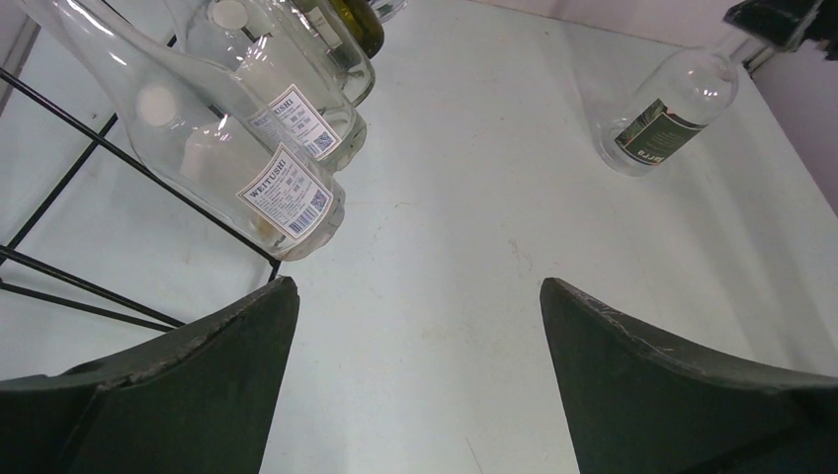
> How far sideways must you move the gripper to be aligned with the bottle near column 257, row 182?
110 millimeters to the left
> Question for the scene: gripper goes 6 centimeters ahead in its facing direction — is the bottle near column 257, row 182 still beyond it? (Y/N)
Y
